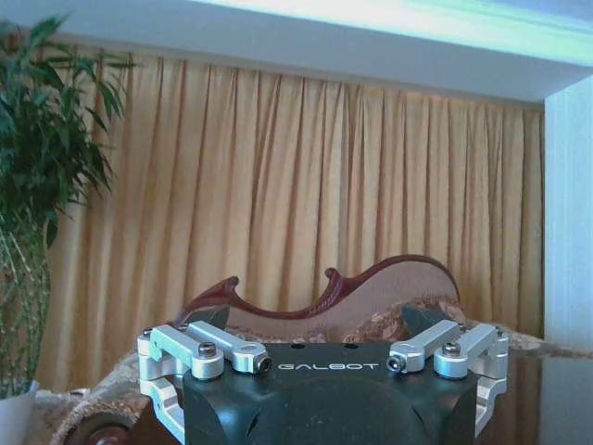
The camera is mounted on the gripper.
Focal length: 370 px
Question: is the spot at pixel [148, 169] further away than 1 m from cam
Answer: yes

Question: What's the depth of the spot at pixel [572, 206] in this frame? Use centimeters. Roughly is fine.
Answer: 228 cm

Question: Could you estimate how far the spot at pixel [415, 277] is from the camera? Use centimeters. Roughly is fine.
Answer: 210 cm

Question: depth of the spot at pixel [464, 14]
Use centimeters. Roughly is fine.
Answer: 200 cm

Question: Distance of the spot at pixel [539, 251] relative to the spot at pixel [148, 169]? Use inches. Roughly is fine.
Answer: 120 in

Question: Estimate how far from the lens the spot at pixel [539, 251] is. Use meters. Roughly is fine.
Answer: 2.91 m

